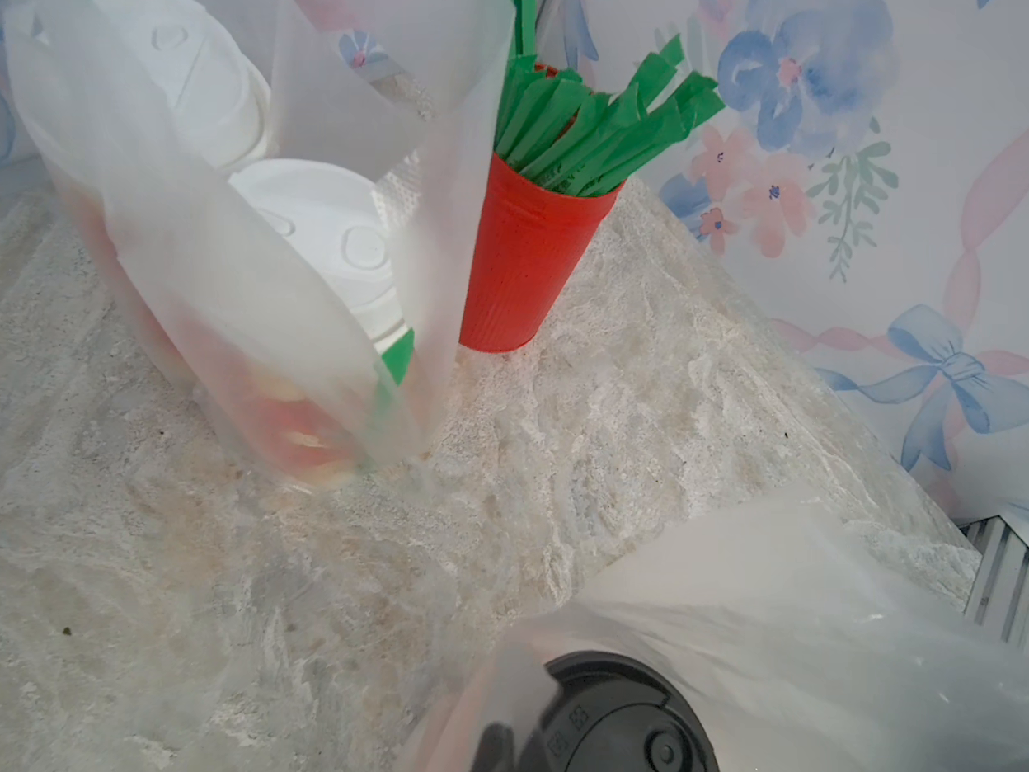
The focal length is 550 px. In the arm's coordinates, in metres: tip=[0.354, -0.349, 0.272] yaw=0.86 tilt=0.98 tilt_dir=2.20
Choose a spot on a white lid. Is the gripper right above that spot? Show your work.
White lid: at (311, 198)
Going straight down, the gripper lands at: (373, 738)
Offset right in the image ≈ -0.063 m
Offset up in the image ≈ 0.169 m
Image right, in the arm's axes = (cos(yaw), sin(yaw)) = (cos(0.86), sin(0.86)) = (0.652, 0.758)
Image up, in the arm's axes = (-sin(yaw), cos(yaw)) = (-0.758, 0.652)
Move = offset right × image right + offset up × image up = -0.063 × (0.652, 0.758) + 0.169 × (-0.758, 0.652) = (-0.169, 0.062) m
New position = tip + move = (0.354, -0.349) + (-0.169, 0.062) = (0.185, -0.287) m
Distance to move = √((-0.169)² + 0.062²) = 0.180 m
Lined up (within 0.02 m)? 0.180 ≥ 0.02, so no
